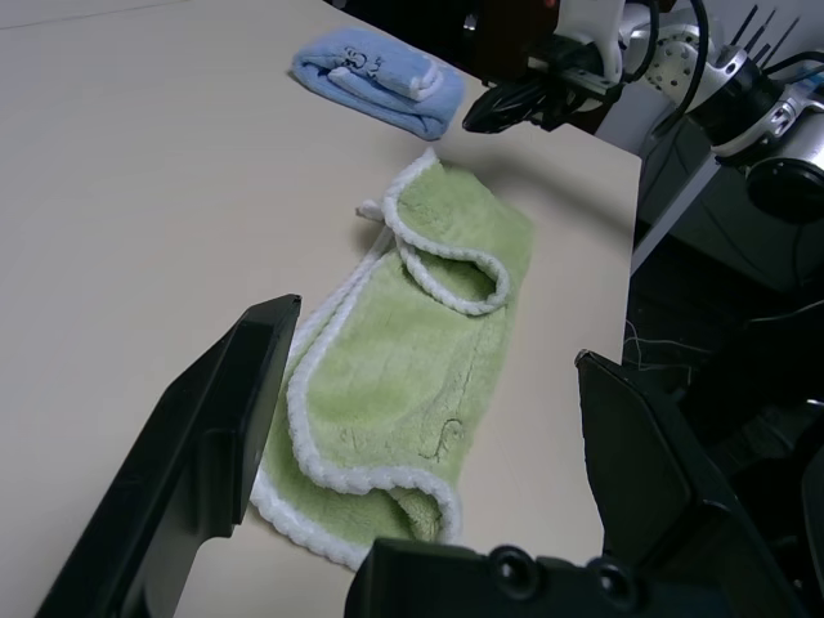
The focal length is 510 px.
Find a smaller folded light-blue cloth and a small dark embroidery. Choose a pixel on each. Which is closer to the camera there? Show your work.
Smaller folded light-blue cloth: pixel (376, 80), depth ≈ 49.8 cm
Small dark embroidery: pixel (444, 439), depth ≈ 24.2 cm
Compare the depths: 24.2 < 49.8
Answer: small dark embroidery
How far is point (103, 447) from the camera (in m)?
0.216
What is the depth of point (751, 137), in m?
0.389
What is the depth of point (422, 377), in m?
0.276
